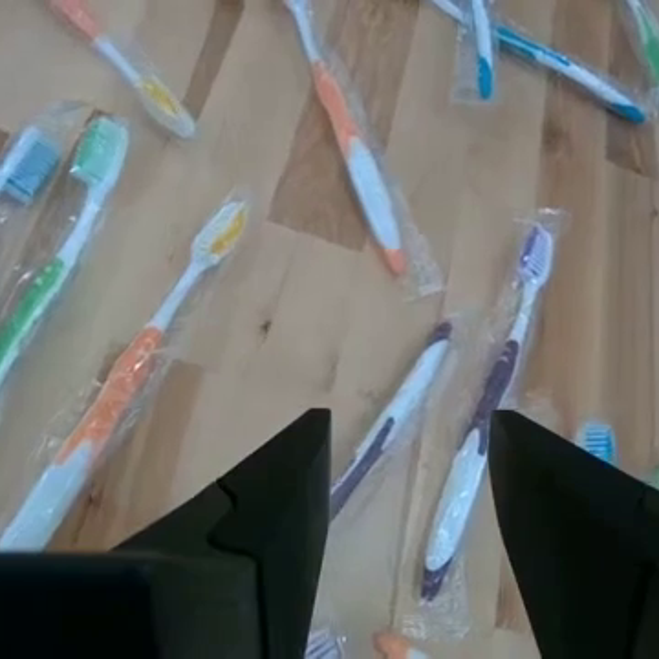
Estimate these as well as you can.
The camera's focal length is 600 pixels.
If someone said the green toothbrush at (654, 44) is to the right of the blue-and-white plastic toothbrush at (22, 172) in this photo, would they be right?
yes
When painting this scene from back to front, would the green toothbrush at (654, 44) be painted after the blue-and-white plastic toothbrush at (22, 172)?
no
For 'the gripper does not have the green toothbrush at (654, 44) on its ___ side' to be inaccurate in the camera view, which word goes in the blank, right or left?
right
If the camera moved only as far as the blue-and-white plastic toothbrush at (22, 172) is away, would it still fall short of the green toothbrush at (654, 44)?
yes
